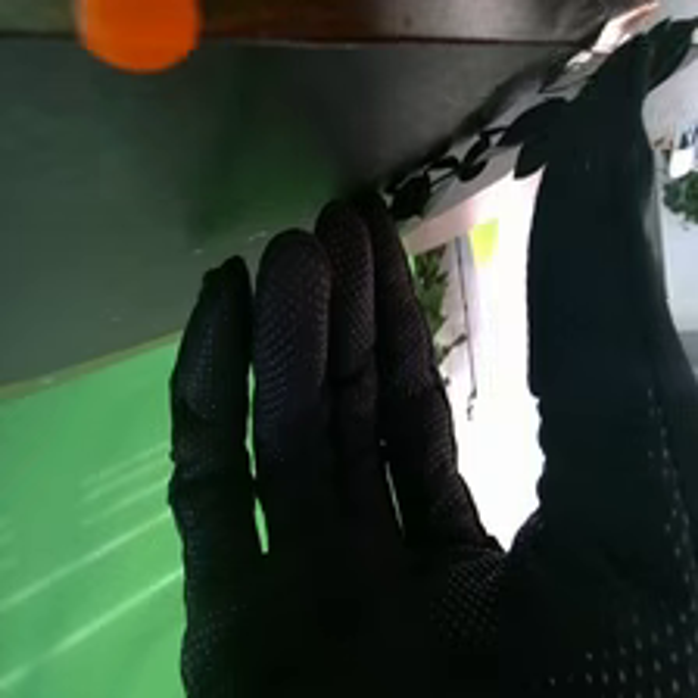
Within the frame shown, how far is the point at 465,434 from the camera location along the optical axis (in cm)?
291.9
